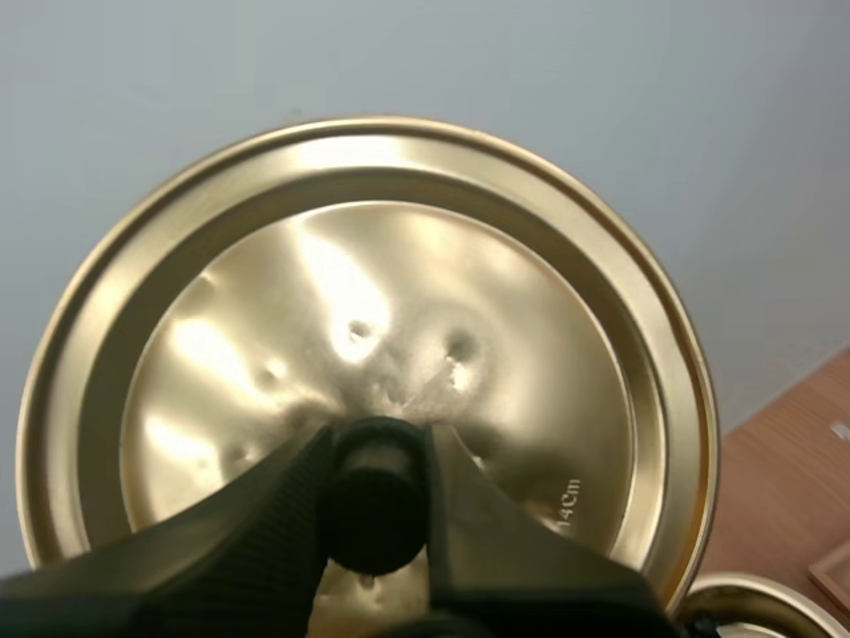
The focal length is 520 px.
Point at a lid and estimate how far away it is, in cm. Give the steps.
Location: (340, 271)
Opposite edges: (48, 330), (706, 371)
Apparent span = sqrt((706 - 48)^2 + (371 - 330)^2) = 659 px
True span: about 16.1 cm
Distance = focal length * true span / apparent span = 520 * 16.1 / 659 = 12.7 cm
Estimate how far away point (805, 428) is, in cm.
53.6
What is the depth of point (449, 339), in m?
0.13
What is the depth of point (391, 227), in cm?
13.2
